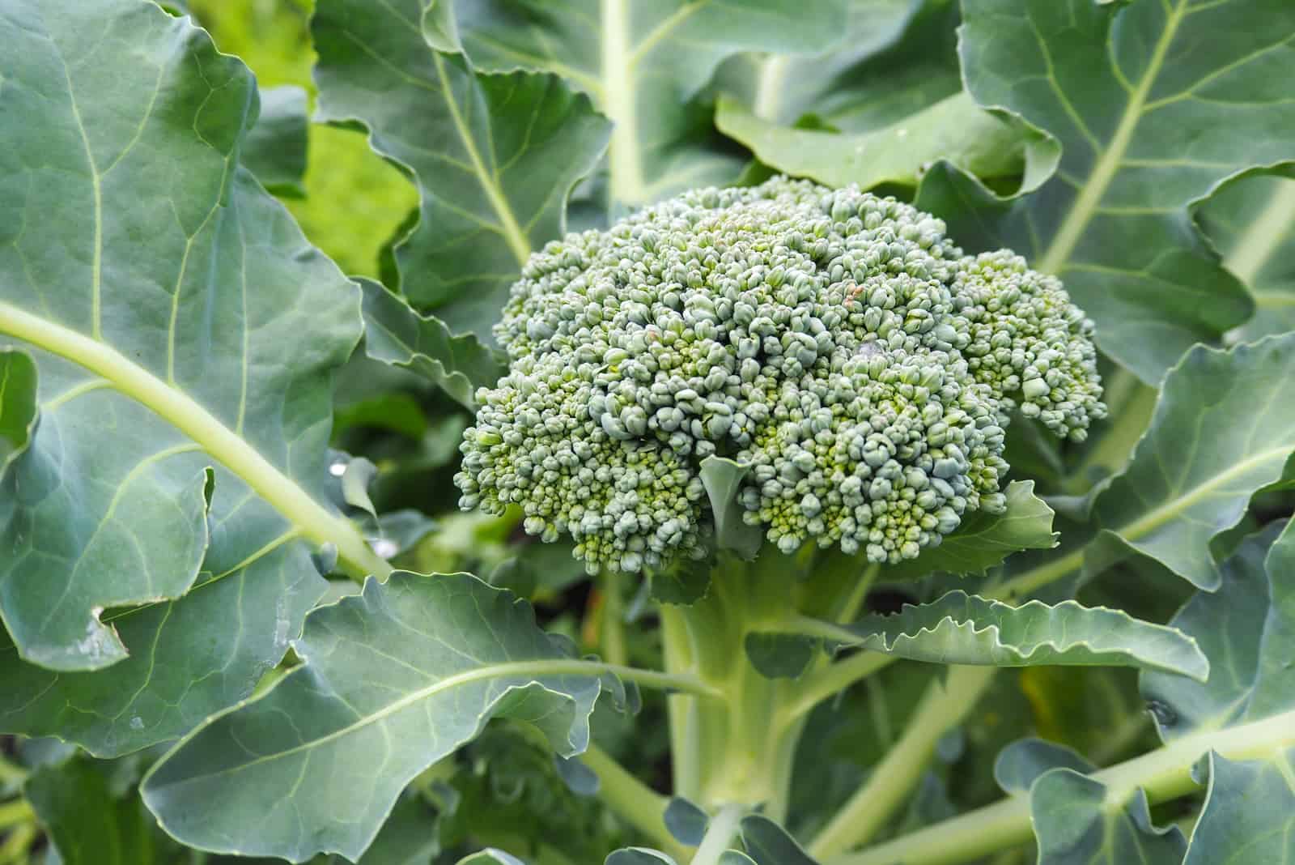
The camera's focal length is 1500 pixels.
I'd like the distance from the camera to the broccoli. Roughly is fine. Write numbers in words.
thirty-two centimetres
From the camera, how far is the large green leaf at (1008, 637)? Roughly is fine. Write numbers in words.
thirty centimetres
